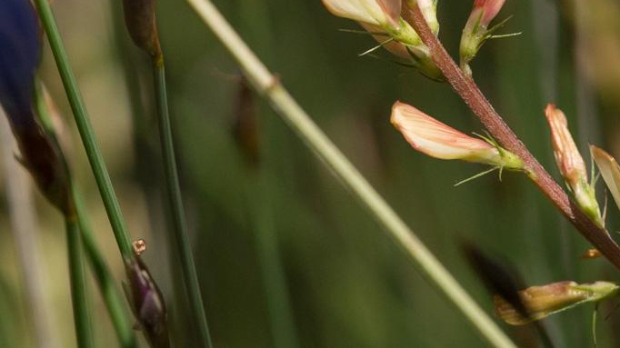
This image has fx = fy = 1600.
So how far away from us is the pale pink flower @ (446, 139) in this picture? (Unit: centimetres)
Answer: 11.9
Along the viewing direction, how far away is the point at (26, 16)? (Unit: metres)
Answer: 0.135
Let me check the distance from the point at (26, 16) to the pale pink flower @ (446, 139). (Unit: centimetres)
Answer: 4.0
